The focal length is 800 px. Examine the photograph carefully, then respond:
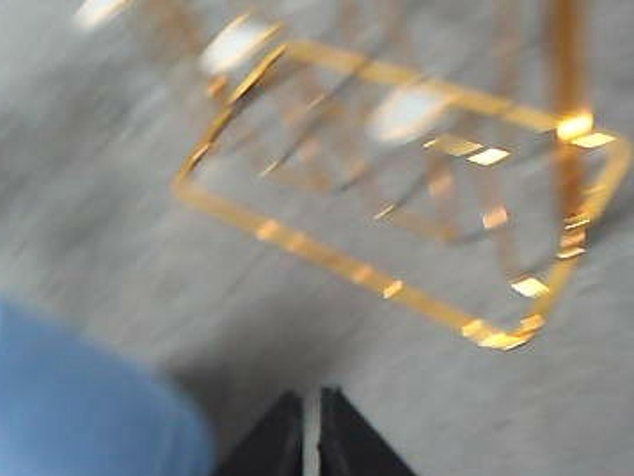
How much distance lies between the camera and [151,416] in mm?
352

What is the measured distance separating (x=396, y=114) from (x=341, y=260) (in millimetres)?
161

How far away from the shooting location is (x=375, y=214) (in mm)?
432

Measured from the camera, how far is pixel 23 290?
1.546 ft

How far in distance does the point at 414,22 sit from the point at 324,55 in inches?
2.37

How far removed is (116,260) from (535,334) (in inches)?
9.38

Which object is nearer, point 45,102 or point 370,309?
point 370,309

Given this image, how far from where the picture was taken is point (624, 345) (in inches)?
14.12

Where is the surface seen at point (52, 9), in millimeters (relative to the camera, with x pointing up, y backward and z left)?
(176, -615, 204)

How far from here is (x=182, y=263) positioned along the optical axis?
450mm

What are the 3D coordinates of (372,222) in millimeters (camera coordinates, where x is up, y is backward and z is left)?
(8, -429, -30)

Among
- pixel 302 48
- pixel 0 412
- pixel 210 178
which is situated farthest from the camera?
pixel 302 48

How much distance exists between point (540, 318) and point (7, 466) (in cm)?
23.6

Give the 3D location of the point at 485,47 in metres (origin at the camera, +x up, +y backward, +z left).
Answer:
(0.113, -0.473, -0.100)

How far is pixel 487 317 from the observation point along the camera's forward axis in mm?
383

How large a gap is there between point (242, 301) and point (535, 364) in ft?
0.503

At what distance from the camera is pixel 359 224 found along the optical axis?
0.432 meters

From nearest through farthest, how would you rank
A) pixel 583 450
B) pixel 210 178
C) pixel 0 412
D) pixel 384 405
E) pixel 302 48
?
pixel 0 412
pixel 583 450
pixel 384 405
pixel 210 178
pixel 302 48

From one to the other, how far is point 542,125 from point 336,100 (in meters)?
0.124

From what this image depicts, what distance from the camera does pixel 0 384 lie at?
0.271 metres

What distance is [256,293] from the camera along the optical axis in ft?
1.397

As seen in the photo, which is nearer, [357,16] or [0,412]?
[0,412]
